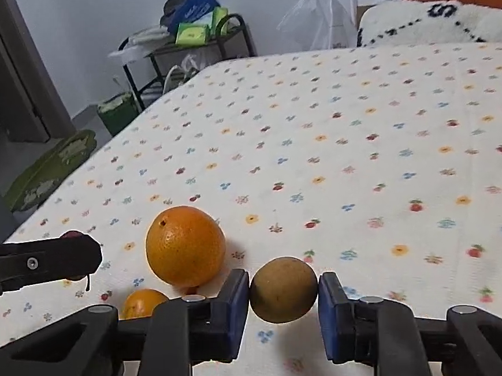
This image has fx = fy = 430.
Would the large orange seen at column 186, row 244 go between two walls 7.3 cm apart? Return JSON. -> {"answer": true}
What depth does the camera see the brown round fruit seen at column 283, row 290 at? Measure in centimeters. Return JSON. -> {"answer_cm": 13.1}
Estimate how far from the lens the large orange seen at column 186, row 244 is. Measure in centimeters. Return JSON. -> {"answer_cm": 20.1}
